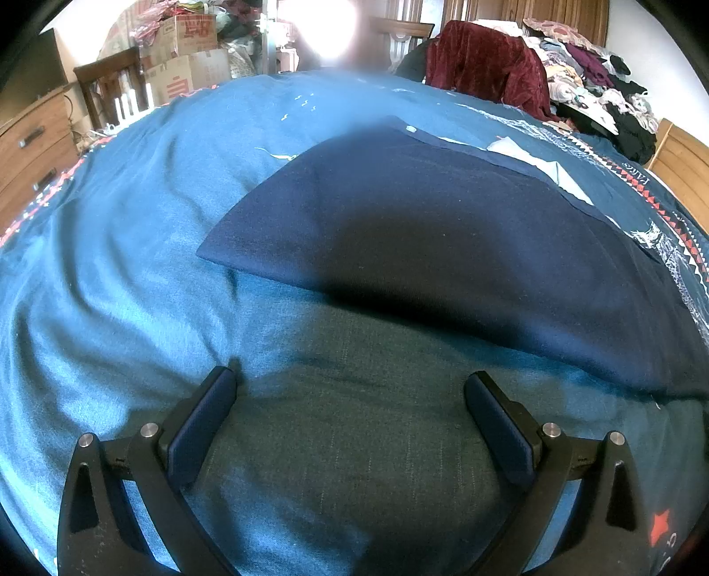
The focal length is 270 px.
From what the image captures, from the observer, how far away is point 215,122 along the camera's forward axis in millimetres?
261

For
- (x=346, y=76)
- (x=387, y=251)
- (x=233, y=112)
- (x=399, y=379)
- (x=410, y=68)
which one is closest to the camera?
(x=399, y=379)

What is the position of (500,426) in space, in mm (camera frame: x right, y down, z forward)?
(48, 42, 72)

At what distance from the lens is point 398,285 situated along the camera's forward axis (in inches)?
4.47

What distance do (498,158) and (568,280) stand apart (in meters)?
0.188

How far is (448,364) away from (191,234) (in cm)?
14.9

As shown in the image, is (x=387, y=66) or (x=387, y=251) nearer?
(x=387, y=251)

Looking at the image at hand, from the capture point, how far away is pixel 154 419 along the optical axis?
7.8 centimetres

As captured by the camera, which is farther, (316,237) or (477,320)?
(316,237)

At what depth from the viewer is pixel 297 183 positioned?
0.522 feet

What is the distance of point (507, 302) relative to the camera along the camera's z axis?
0.370 ft

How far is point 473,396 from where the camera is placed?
0.089 meters

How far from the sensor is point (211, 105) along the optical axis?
1.039ft

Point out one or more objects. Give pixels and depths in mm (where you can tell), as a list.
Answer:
- teal bedspread (133, 275): 114 mm
- dark navy garment (443, 231): 144 mm
- dark red garment (488, 75)

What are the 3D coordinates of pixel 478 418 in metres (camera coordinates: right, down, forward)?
(0.046, 0.044, 0.085)

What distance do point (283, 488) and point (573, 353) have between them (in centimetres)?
13.7

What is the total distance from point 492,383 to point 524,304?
0.165 ft

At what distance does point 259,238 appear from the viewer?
0.416 feet
